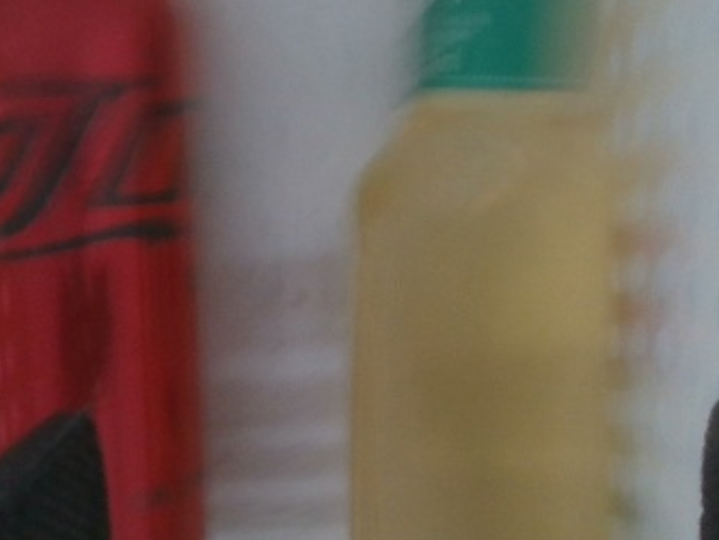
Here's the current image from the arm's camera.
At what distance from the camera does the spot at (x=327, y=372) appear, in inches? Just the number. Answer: 10.0
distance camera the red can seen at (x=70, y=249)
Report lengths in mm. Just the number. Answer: 216
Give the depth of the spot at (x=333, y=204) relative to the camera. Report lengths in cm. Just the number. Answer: 24.5
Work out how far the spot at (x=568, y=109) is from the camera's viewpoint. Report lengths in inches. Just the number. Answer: 8.3
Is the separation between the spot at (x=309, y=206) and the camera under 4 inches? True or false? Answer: False
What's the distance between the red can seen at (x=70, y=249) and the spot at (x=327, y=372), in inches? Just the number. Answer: 2.9
